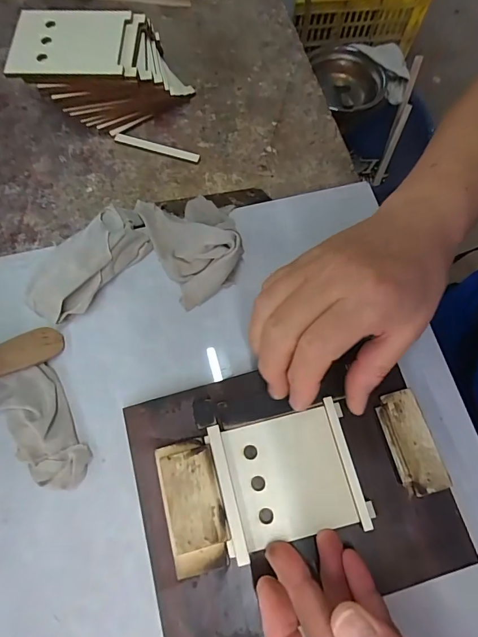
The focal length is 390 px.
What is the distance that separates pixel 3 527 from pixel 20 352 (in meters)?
0.109

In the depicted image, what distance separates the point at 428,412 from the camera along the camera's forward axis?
0.896 feet

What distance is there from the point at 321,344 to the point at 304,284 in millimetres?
37

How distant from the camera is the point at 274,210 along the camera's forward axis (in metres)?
0.327

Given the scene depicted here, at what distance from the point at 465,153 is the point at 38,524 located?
14.35 inches

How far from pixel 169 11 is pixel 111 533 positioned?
50.0cm

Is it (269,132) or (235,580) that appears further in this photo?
(269,132)

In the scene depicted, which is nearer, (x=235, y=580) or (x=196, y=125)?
(x=235, y=580)

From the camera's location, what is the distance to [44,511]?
249mm

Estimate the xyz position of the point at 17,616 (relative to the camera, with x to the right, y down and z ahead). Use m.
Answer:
(-0.129, 0.174, 0.228)

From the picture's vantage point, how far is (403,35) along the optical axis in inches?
45.65

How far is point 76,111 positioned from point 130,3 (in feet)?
0.623

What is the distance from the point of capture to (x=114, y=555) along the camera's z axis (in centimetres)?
24.2

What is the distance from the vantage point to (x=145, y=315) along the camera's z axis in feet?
0.963

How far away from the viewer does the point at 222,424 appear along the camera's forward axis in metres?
0.254

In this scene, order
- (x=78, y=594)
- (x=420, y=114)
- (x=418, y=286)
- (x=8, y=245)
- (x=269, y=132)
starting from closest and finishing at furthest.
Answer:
1. (x=418, y=286)
2. (x=78, y=594)
3. (x=8, y=245)
4. (x=269, y=132)
5. (x=420, y=114)

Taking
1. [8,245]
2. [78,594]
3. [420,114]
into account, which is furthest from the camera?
[420,114]

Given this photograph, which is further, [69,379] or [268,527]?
[69,379]

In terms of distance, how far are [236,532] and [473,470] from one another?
162mm

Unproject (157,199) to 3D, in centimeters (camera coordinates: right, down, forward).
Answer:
(-7.1, -10.3, 34.0)

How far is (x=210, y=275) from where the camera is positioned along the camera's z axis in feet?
0.945

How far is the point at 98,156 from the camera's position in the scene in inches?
14.09

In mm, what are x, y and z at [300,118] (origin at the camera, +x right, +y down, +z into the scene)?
(59, -191, 373)
